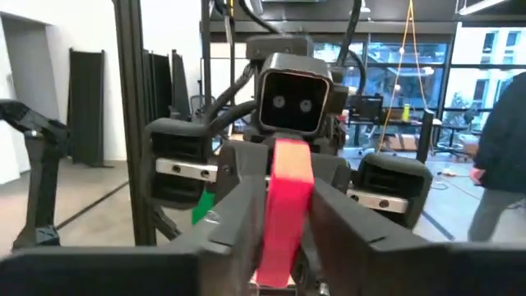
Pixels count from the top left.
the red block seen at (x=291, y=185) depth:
94 mm
